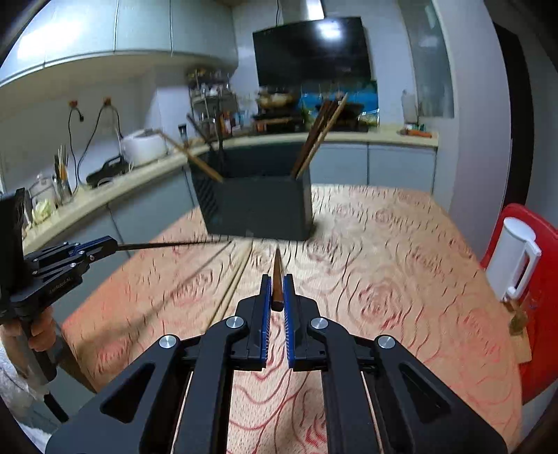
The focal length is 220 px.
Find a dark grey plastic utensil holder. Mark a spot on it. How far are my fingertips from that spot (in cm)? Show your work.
Where the fingertips would meet: pixel (279, 288), depth ~ 12.9 cm
Dark grey plastic utensil holder: pixel (258, 200), depth ~ 34.8 cm
Ahead = object depth - fingertip depth = 34.8 - 12.9 = 21.9 cm
Right of the fingertips ~ -3.1 cm
Down from the fingertips ~ -8.3 cm
Straight-line distance = sqrt(ahead**2 + right**2 + down**2) = sqrt(21.9**2 + (-3.1)**2 + (-8.3)**2) = 23.6 cm
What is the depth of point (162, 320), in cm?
23.8
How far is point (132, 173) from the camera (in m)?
0.84
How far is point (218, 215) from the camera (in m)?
0.40
